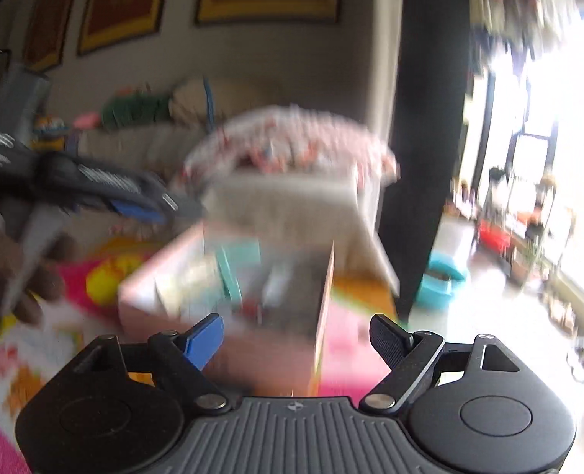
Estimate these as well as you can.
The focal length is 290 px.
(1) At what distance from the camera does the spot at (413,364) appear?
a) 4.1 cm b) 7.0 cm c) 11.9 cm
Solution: b)
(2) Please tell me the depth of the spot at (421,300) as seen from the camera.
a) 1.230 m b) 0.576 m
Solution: a)
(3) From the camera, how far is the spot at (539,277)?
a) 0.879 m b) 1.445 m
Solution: b)
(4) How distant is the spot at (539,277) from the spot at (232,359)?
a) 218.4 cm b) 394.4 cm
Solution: a)
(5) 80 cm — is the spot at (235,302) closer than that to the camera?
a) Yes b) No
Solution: a)
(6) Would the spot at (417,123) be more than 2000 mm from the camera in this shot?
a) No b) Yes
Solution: a)
